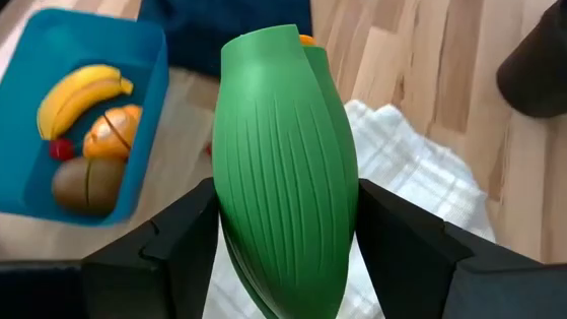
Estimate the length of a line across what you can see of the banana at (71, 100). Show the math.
Physical size ~ 8.8 cm
Endpoints: (37, 121), (119, 72)
Size in the image = sqrt((119 - 37)**2 + (121 - 72)**2) = 96 px
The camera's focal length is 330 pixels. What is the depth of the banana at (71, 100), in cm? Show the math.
Distance = focal length * physical size / size in the image = 330 * 8.8 / 96 = 30.3 cm
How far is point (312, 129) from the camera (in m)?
0.08
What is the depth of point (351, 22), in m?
0.40
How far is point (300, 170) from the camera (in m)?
0.08
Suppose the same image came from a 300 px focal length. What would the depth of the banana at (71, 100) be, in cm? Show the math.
Distance = focal length * physical size / size in the image = 300 * 8.8 / 96 = 27.5 cm
